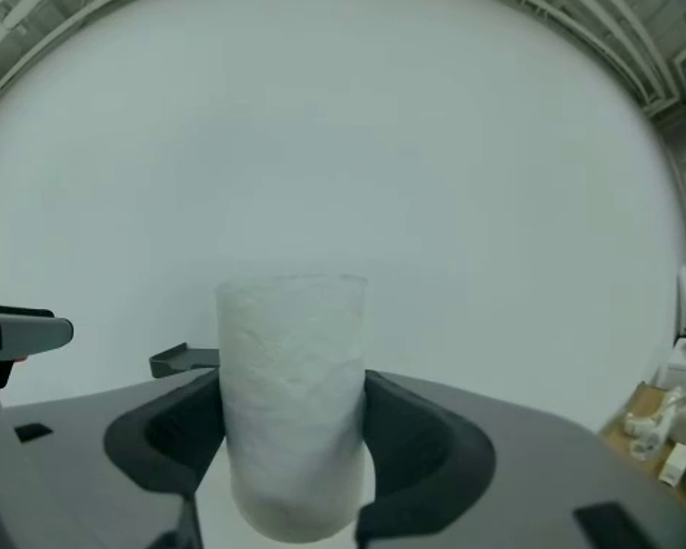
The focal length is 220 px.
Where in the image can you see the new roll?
[292, 399]

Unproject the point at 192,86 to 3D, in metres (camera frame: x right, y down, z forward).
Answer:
(-0.285, -0.378, 0.289)

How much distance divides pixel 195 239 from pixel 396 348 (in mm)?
335

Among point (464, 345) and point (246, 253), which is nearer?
point (246, 253)

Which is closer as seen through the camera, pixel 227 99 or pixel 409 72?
pixel 227 99

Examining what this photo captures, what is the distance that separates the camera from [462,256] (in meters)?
0.34

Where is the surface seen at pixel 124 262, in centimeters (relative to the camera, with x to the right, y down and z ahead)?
(-34.9, -1.4, 25.5)

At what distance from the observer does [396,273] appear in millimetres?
322

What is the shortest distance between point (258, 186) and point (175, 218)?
0.14 metres

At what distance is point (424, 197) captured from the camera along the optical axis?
1.110 feet

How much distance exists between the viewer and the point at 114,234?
0.829ft

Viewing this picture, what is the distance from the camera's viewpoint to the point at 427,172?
0.34 meters

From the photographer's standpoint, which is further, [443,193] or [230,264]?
[443,193]

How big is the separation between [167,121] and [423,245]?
504 millimetres

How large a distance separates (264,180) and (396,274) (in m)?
0.24

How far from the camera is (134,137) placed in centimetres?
26.5

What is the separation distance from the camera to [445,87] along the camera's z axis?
374mm

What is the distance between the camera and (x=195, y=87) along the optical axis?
0.952 feet
